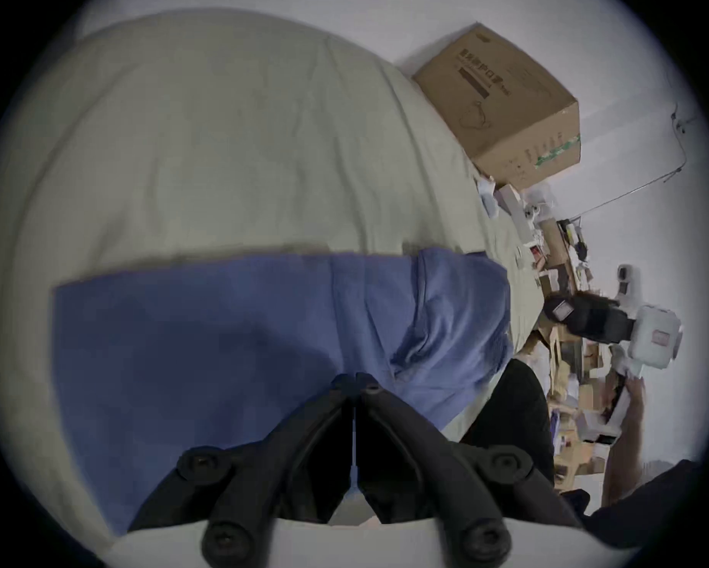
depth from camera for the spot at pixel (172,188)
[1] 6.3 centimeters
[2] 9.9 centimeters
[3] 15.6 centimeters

2

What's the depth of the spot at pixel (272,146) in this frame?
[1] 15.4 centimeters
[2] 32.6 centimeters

1

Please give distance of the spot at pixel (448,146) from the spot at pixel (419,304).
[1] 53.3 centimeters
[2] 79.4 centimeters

1

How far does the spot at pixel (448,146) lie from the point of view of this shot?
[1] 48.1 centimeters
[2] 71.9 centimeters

1

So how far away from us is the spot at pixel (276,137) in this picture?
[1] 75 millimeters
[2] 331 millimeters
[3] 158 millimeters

3

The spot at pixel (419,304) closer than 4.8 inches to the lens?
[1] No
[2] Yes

1

